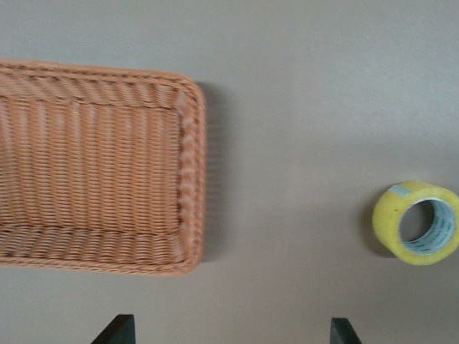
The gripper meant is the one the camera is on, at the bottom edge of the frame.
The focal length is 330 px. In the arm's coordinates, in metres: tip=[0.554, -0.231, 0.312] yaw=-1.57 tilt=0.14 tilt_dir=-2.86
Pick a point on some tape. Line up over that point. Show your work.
Tape: at (441, 240)
Spot straight below the gripper: (237, 204)
Gap right in the image ≈ 0.282 m
Gap up in the image ≈ -0.053 m
Image right, in the arm's axes = (cos(yaw), sin(yaw)) = (cos(-1.57), sin(-1.57)) = (0.001, -1.000)
Image up, in the arm's axes = (-sin(yaw), cos(yaw)) = (1.000, 0.001)
Move = gap right × image right + gap up × image up = 0.282 × (0.001, -1.000) + (-0.053) × (1.000, 0.001) = (-0.053, -0.282) m
Target = tip + move = (0.554, -0.231) + (-0.053, -0.282) = (0.501, -0.513) m
Distance to move = √((-0.053)² + (-0.282)²) = 0.287 m
Lined up to begin with (within 0.02 m)? 0.287 ≥ 0.02, so no
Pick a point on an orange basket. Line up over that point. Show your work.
Orange basket: at (92, 152)
Spot straight below the gripper: (237, 204)
Gap right in the image ≈ -0.191 m
Gap up in the image ≈ 0.078 m
Image right, in the arm's axes = (cos(yaw), sin(yaw)) = (cos(-1.57), sin(-1.57)) = (0.001, -1.000)
Image up, in the arm's axes = (-sin(yaw), cos(yaw)) = (1.000, 0.001)
Move = gap right × image right + gap up × image up = -0.191 × (0.001, -1.000) + 0.078 × (1.000, 0.001) = (0.078, 0.191) m
Target = tip + move = (0.554, -0.231) + (0.078, 0.191) = (0.632, -0.040) m
Distance to move = √(0.078² + 0.191²) = 0.206 m
Lined up to begin with (within 0.02 m)? 0.206 ≥ 0.02, so no
